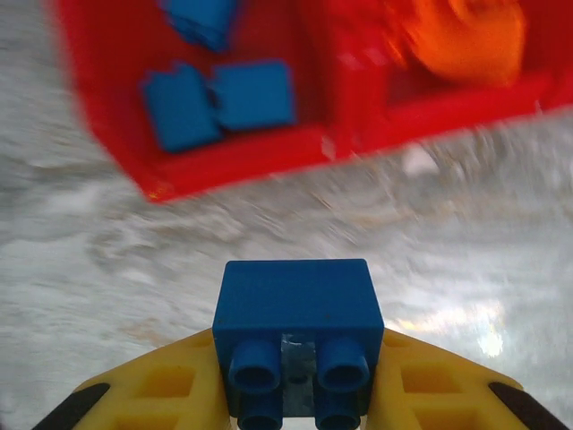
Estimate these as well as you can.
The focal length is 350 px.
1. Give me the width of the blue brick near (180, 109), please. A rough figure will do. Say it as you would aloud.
three centimetres
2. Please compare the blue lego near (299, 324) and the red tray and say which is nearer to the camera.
the blue lego
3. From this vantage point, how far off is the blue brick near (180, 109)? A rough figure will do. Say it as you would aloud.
nineteen centimetres
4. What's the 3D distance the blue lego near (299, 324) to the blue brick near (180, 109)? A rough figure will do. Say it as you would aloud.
sixteen centimetres
